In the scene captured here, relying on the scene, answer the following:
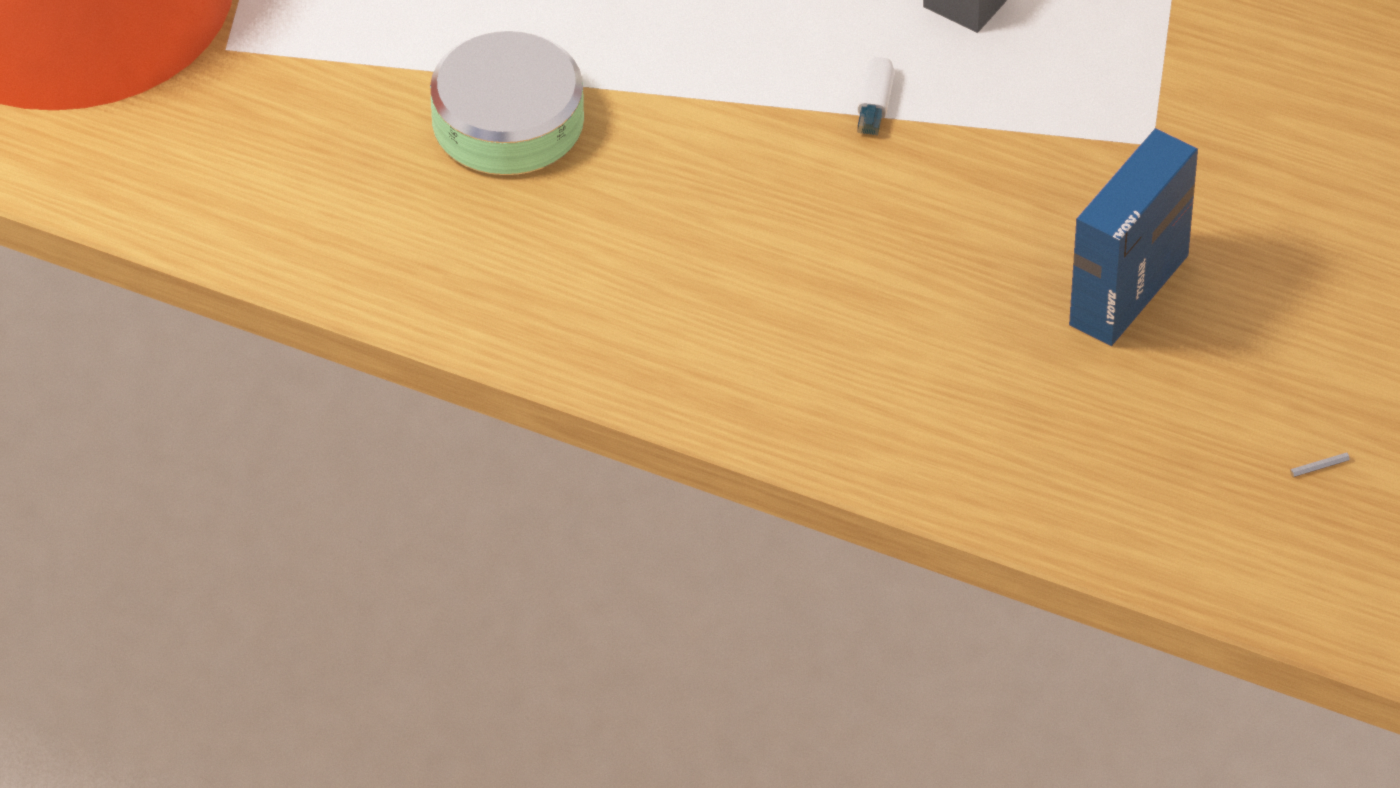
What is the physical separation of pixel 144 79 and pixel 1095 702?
0.92m

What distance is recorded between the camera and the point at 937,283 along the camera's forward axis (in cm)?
315.2

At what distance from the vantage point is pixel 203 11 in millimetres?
3245

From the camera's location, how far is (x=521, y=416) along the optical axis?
3.12 metres

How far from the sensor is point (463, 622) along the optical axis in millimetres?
3894

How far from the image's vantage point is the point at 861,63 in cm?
325.9

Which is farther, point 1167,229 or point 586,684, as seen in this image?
point 586,684

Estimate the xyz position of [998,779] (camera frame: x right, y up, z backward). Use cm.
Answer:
(19.7, -25.5, -380.7)

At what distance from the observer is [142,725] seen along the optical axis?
383.9cm

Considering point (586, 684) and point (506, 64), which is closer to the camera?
point (506, 64)

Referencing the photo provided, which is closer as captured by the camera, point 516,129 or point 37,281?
point 516,129

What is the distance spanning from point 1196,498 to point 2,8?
71.1cm

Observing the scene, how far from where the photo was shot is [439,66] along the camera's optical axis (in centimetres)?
321.2

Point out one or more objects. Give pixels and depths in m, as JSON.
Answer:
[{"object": "box", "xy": [1132, 236], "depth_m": 3.069}, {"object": "plug", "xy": [874, 94], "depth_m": 3.226}]

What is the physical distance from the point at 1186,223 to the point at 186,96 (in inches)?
22.41

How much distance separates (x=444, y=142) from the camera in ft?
10.52

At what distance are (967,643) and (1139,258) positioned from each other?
0.82 m

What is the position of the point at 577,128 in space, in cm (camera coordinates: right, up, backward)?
(-6.8, 14.8, -320.9)
